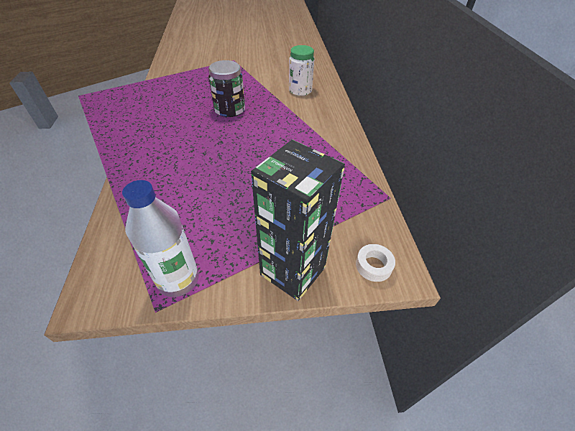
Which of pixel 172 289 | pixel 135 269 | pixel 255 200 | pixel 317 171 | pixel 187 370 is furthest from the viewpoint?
pixel 187 370

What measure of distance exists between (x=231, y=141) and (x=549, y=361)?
55.40 inches

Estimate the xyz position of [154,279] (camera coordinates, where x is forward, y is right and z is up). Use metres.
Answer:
(0.425, -0.174, -0.085)

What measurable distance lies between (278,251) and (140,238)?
0.16 metres

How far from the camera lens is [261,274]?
474 mm

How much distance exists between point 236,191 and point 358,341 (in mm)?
920

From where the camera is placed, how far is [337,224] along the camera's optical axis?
21.62 inches

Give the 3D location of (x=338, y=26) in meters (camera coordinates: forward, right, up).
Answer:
(1.485, 0.236, 0.871)

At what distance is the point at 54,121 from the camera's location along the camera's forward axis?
7.225 feet

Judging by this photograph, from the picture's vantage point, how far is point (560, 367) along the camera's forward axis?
119.8cm

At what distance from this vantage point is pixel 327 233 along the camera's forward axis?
1.338 ft

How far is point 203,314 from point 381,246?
27.8 centimetres

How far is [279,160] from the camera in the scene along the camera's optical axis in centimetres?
33.9

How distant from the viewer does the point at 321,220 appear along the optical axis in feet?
1.19

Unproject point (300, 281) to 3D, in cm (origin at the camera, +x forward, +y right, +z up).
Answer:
(41.4, 1.7, -8.5)

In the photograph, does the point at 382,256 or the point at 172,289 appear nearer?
the point at 172,289

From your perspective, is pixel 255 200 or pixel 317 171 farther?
pixel 255 200

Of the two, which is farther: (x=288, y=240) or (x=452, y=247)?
(x=452, y=247)

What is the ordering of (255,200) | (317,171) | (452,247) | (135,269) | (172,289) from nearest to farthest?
1. (317,171)
2. (255,200)
3. (172,289)
4. (135,269)
5. (452,247)

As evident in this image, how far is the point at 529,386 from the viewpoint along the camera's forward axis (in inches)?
45.43

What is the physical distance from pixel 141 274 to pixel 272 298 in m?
0.20

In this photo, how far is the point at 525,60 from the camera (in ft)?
1.61

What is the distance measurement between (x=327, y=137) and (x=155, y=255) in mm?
471
